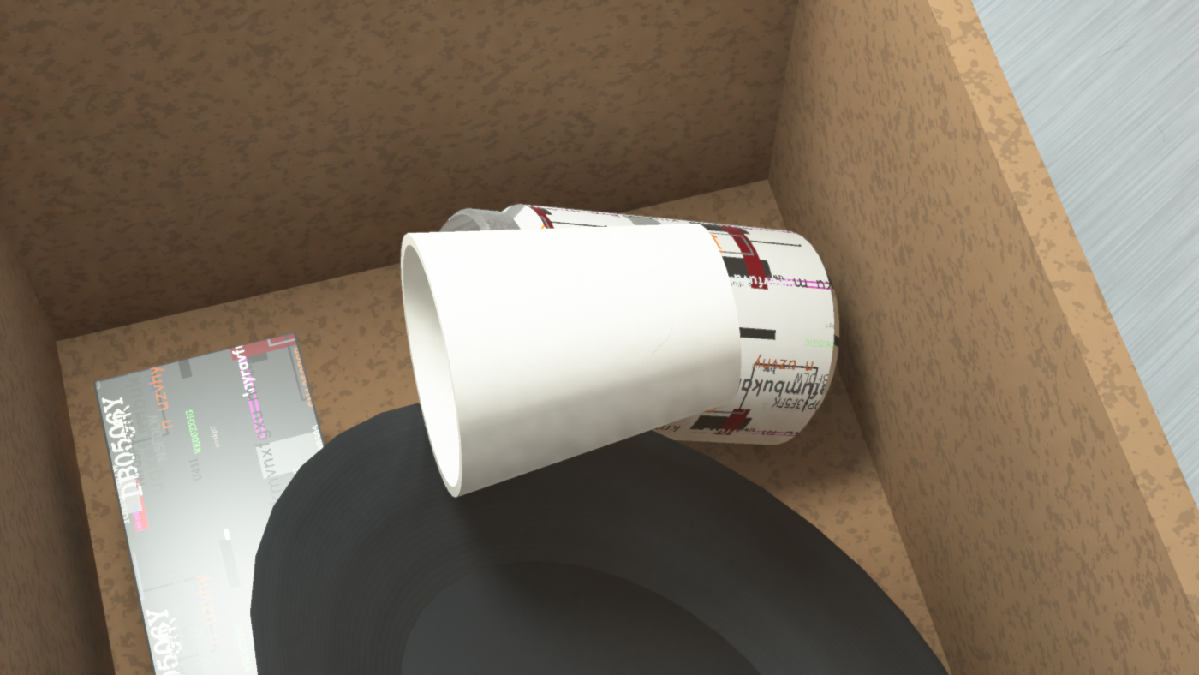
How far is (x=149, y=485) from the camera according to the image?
664mm

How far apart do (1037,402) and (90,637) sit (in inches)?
12.15

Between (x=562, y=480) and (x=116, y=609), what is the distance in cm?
19.0

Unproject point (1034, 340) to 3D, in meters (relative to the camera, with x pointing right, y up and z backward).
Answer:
(0.117, -0.001, -0.564)

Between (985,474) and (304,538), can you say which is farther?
(985,474)

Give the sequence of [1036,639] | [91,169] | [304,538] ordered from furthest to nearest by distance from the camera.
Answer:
[91,169], [1036,639], [304,538]

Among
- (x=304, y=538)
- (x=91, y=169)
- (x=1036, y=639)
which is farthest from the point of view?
(x=91, y=169)

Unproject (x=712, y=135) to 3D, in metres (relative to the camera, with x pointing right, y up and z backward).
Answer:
(0.042, 0.075, -0.774)

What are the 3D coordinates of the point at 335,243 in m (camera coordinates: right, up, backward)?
(-0.097, 0.034, -0.768)

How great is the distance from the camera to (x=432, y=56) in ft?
2.244

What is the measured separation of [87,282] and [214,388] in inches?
3.66

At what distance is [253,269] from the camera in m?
0.768

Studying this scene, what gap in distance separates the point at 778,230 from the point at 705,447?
0.280 ft

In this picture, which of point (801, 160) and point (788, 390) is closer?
point (788, 390)

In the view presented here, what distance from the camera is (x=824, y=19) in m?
0.688

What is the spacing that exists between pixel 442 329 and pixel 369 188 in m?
0.212

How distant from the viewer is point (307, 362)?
2.531 feet

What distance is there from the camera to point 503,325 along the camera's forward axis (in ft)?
1.786

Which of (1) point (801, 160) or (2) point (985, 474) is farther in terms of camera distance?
(1) point (801, 160)

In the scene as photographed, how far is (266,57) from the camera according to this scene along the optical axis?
26.00 inches

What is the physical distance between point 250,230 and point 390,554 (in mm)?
205

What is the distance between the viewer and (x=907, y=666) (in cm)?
62.9

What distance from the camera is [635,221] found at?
699 mm
